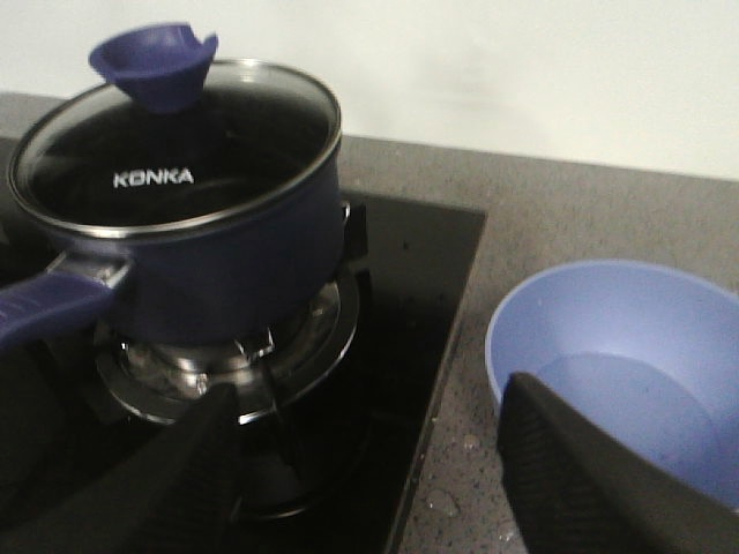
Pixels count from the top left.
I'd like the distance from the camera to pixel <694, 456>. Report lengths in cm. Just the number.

30.0

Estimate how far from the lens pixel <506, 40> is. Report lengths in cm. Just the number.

49.0

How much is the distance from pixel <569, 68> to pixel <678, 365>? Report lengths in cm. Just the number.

28.2

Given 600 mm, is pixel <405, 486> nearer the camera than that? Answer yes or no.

Yes.

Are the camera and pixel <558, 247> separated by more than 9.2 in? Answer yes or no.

Yes.

